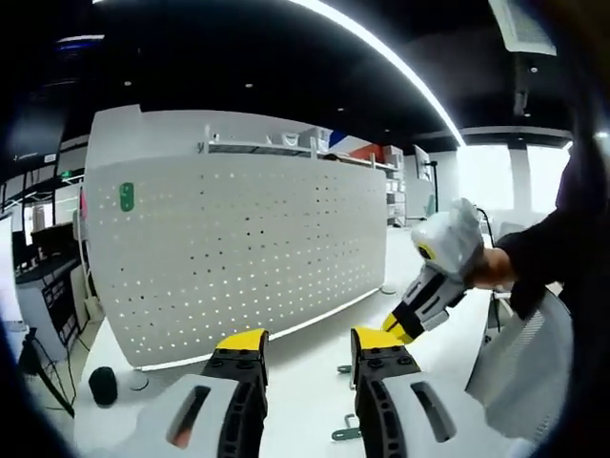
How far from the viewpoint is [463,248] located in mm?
157

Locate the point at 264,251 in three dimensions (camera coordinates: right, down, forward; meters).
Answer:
(-0.077, 0.031, 0.359)

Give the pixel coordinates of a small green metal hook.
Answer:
(347, 432)

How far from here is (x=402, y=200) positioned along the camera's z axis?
4521 millimetres

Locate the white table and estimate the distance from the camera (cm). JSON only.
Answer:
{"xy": [305, 382], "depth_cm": 26.3}

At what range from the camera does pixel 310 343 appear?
0.367m

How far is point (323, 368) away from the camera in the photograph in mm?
293

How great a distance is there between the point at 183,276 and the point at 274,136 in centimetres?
283.5

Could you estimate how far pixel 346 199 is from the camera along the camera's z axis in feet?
1.532

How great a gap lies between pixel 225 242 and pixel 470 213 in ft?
1.115

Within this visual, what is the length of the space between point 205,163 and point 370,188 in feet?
1.344

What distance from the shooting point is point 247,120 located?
106.58 inches

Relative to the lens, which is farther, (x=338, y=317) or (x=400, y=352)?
(x=338, y=317)

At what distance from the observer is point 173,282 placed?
26.7cm

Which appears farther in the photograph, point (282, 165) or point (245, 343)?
point (282, 165)

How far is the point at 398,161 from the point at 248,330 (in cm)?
542.2

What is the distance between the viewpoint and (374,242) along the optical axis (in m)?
0.549

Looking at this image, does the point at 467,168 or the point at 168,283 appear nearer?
the point at 168,283

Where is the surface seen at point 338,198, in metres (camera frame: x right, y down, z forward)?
(0.072, -0.081, 0.452)

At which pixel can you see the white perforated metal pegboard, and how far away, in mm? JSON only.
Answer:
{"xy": [238, 258], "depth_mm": 332}
